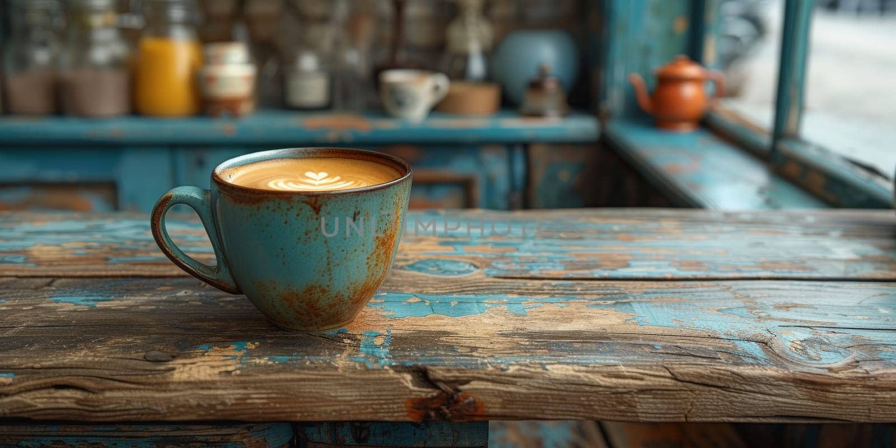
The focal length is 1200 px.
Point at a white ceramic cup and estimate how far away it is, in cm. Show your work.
Position in the image: (412, 92)
Endpoints: (380, 95), (447, 89)
Size in pixels = sqrt((447 - 380)^2 + (95 - 89)^2) = 67 px
Actual size ≈ 11.0 cm
Distance from the camera = focal length * actual size / size in pixels = 1200 * 11.0 / 67 = 197.0 cm
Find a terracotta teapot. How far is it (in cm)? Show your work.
Position in the image: (679, 93)
Endpoints: (640, 107), (723, 78)
Size in pixels = sqrt((723 - 640)^2 + (107 - 78)^2) = 88 px
Actual size ≈ 13.4 cm
Distance from the camera = focal length * actual size / size in pixels = 1200 * 13.4 / 88 = 182.7 cm
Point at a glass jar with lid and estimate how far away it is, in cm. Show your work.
Position in the image: (307, 82)
Endpoints: (306, 49), (308, 108)
Size in pixels = sqrt((308 - 306)^2 + (108 - 49)^2) = 59 px
Actual size ≈ 10.3 cm
Distance from the camera = focal length * actual size / size in pixels = 1200 * 10.3 / 59 = 209.5 cm
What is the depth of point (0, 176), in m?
1.967
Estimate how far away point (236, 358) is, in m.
0.970
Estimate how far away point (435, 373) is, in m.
0.962
